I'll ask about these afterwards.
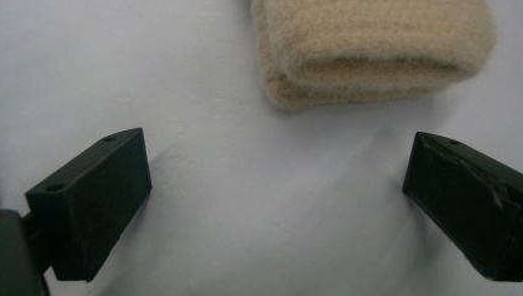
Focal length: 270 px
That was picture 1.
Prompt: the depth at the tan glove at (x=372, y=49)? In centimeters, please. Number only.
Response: 8.1

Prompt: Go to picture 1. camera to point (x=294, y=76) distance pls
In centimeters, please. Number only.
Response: 8.9

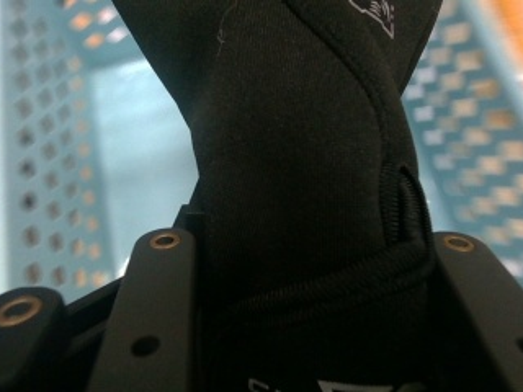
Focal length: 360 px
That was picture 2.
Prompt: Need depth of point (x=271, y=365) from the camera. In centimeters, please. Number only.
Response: 6.8

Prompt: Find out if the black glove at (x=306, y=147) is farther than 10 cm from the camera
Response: no

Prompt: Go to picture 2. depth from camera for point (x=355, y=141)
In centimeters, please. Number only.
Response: 7.1

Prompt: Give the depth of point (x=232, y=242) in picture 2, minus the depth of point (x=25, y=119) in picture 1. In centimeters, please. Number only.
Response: -3.1

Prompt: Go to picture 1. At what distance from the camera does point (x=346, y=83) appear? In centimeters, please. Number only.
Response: 9.1

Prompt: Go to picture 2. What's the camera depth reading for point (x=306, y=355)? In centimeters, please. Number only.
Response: 6.7

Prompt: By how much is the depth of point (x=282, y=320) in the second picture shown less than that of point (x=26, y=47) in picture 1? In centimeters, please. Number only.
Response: 5.3

